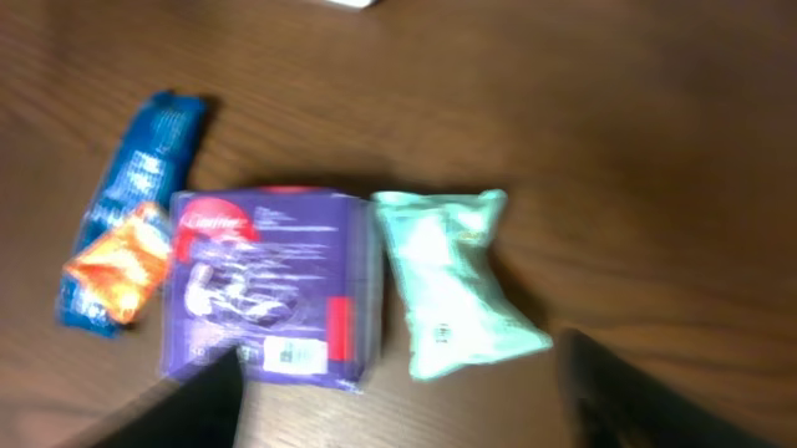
If the camera swivels sideways, in which direction, left or right, does the purple pack get centred before it is lost?
A) left
B) right
A) left
To put the green packet near (468, 327) on the opposite side of the purple pack in the camera's view, should it be moved left or right?
A) right
B) left
B) left
For the green packet near (468, 327) to stay on its side of the gripper but get farther away, must it move right or left in the camera's view?
A) left
B) right
B) right
